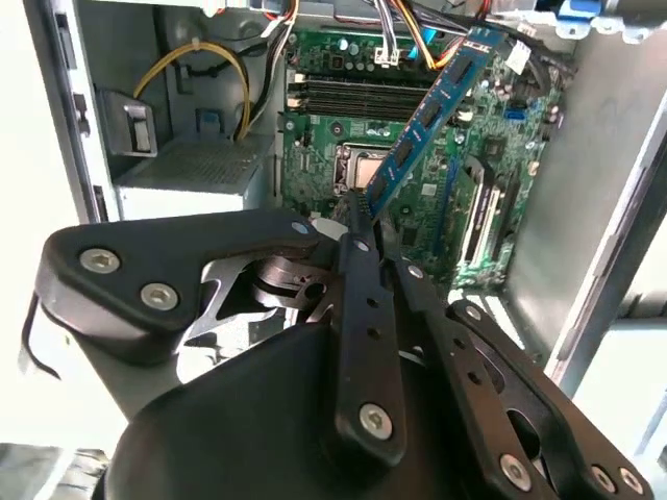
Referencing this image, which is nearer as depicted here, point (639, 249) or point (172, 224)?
point (172, 224)

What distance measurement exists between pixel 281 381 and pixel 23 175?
0.255 m

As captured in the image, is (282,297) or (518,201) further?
(518,201)

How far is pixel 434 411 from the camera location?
8.2 cm

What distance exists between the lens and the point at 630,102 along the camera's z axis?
28.3 centimetres

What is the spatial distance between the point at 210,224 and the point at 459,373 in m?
0.065

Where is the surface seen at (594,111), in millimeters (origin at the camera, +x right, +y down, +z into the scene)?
(205, -105, 319)

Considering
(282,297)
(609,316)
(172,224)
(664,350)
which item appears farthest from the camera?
(664,350)

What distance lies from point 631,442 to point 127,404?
0.701 meters

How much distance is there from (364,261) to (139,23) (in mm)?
295

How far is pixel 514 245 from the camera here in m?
0.439

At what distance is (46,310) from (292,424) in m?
0.048

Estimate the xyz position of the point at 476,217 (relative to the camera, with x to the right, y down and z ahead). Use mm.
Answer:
(121, -25, 344)

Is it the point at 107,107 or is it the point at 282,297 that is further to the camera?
the point at 107,107

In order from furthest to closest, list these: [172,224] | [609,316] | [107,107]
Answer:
[609,316]
[107,107]
[172,224]

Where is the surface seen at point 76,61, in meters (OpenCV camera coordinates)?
(-0.137, -0.099, 0.219)

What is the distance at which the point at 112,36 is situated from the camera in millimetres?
253

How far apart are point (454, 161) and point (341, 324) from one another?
33.7cm

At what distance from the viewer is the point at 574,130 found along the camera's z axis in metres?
0.343

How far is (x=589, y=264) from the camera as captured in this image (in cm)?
31.3

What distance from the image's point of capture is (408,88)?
0.352 meters

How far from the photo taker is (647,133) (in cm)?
23.4

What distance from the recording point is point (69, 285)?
6.9 cm
